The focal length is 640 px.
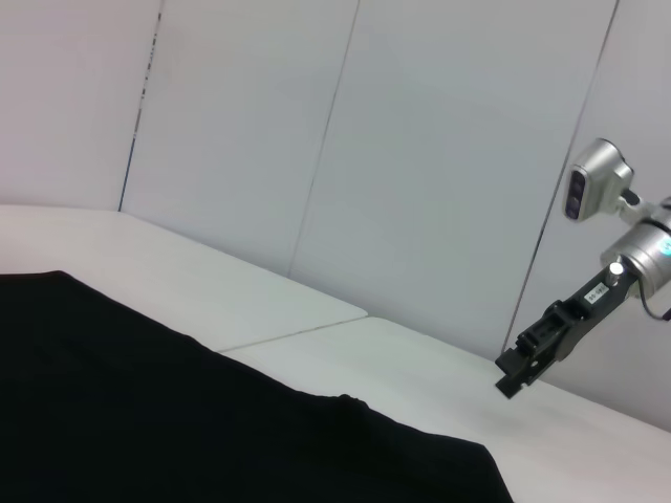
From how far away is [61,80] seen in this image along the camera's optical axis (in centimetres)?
103.7

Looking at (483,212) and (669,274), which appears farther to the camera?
(483,212)

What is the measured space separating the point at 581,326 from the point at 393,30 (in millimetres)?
549

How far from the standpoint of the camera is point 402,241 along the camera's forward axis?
0.98 metres

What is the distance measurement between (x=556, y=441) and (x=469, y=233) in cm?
34.5

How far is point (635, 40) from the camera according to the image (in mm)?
824

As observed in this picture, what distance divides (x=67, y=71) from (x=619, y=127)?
0.83 m

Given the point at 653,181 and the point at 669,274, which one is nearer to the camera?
the point at 669,274

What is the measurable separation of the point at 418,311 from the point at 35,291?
0.54m

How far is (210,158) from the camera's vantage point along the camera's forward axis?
1.12 meters

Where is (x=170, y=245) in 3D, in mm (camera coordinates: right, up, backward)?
(-261, 16, -1056)

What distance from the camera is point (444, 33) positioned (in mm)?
929

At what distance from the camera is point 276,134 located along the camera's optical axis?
105.8 cm

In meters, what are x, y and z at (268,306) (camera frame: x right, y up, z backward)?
(-0.081, -0.070, -0.871)

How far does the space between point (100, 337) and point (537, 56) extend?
66.6cm

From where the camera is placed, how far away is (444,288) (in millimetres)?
953

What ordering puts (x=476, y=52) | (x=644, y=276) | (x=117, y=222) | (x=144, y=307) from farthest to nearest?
(x=117, y=222)
(x=476, y=52)
(x=144, y=307)
(x=644, y=276)

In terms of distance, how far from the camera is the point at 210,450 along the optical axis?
1.514 feet

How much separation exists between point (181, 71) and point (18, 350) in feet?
2.35

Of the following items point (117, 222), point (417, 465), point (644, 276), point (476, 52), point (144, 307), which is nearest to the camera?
point (417, 465)

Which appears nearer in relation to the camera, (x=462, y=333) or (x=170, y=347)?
(x=170, y=347)

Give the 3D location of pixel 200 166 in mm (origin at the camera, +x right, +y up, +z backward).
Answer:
(-225, 158, -1126)

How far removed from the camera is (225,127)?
109.8 cm
